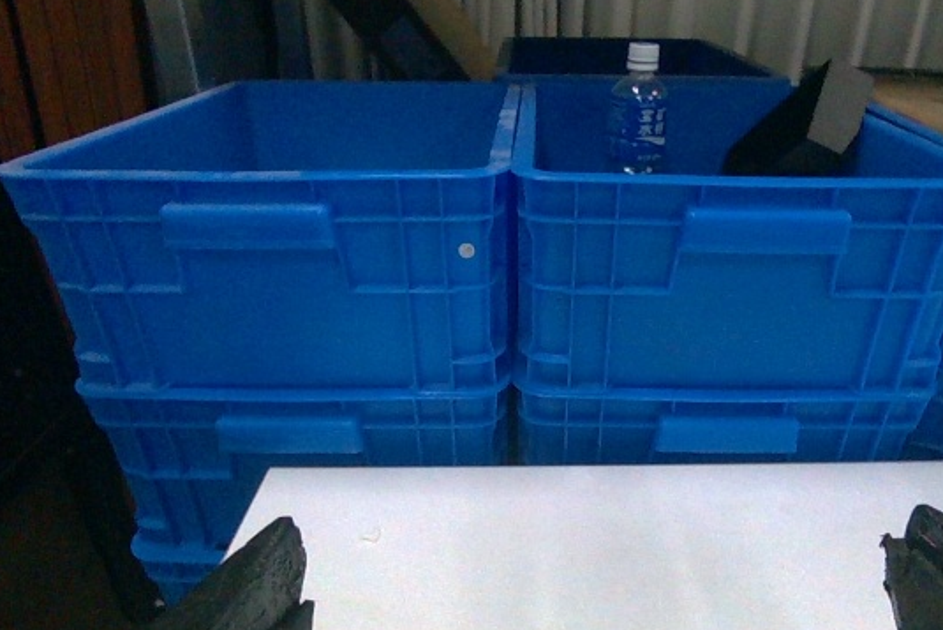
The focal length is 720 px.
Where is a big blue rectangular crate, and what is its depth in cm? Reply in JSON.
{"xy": [252, 233], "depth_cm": 43.4}
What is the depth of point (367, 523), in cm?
47.5
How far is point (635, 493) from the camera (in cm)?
50.1
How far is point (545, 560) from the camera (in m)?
0.448
